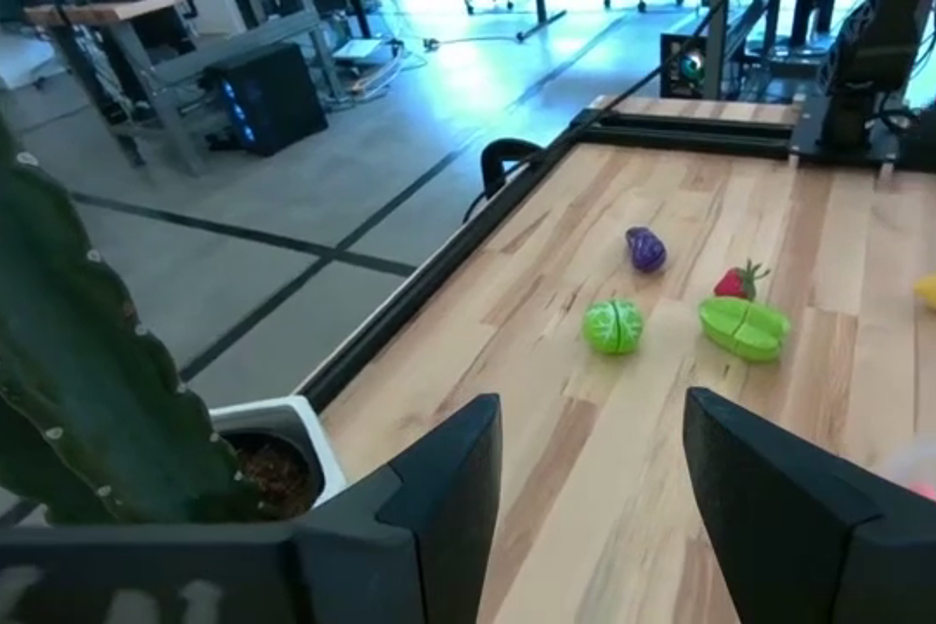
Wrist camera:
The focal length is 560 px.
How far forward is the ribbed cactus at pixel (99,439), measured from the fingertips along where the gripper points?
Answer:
About 7.1 centimetres
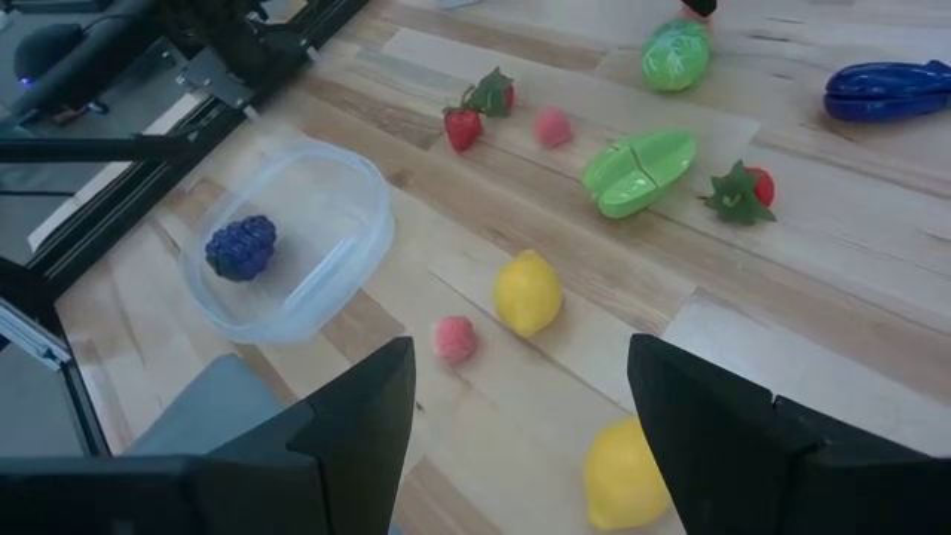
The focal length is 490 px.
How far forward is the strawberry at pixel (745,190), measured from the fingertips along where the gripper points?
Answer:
About 18.2 centimetres
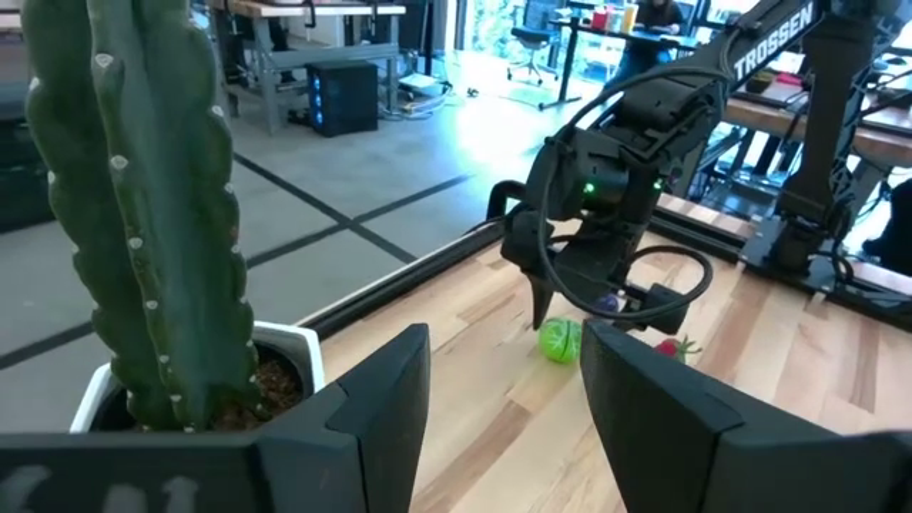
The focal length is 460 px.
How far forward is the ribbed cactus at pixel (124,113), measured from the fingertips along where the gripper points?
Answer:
About 6.9 centimetres
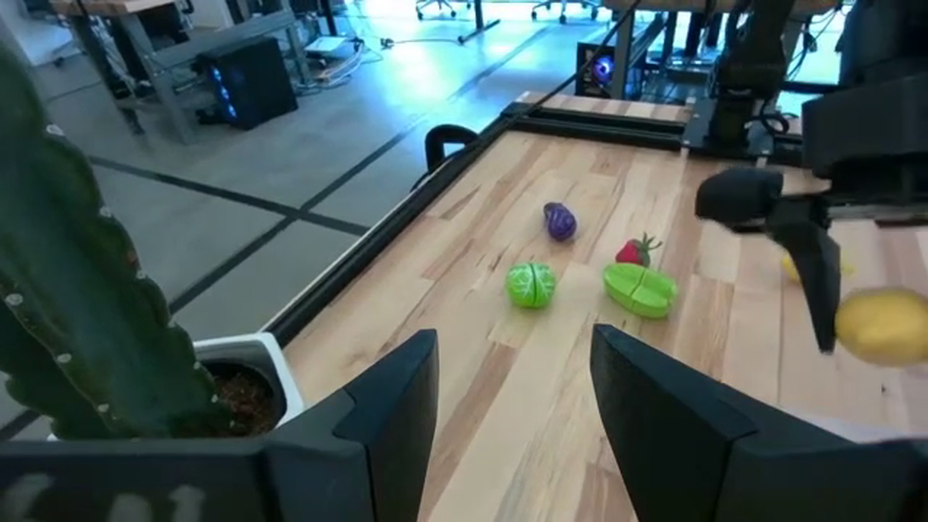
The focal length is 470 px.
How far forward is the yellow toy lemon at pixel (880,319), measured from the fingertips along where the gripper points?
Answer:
About 12.3 centimetres
